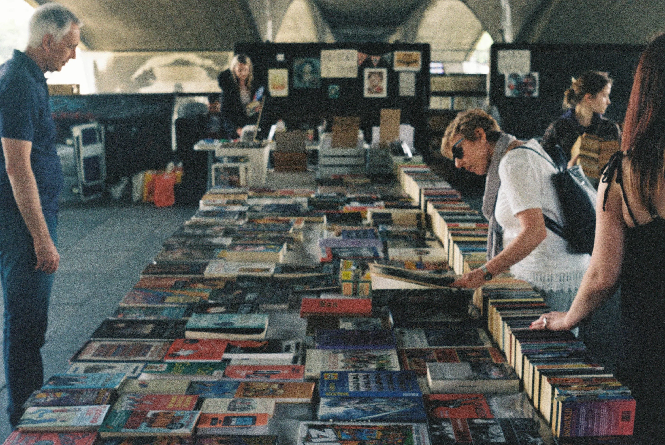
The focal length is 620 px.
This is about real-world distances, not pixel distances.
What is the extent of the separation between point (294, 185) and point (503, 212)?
7.72ft

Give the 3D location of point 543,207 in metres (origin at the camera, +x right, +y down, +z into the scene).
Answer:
(0.80, -0.06, 2.33)

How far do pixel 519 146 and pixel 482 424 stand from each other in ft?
3.75

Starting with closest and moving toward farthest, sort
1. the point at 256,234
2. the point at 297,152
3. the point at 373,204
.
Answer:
the point at 256,234, the point at 373,204, the point at 297,152

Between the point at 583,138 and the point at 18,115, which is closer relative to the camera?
the point at 18,115

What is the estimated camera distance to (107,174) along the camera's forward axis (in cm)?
884

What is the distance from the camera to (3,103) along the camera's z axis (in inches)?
93.4

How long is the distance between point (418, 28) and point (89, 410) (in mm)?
23621

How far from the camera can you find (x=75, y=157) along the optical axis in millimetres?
8109

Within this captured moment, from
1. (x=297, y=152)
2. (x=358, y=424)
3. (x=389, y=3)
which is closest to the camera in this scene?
(x=358, y=424)

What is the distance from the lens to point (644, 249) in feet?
5.05

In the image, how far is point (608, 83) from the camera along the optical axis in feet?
13.2

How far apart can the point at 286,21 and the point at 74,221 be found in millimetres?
14171

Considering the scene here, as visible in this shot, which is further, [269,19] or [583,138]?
[269,19]

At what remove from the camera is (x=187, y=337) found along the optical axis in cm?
213

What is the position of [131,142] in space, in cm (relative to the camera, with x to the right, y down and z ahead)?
(-286, -114, 877)

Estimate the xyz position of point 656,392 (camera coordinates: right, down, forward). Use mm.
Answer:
(812, 425, 1548)

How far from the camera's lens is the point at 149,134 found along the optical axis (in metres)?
8.80

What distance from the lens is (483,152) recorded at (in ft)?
7.98

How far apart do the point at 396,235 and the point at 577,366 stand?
5.48ft

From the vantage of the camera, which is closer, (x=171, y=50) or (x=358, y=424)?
(x=358, y=424)

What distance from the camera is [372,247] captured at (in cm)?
302

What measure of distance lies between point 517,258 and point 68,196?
24.1 feet
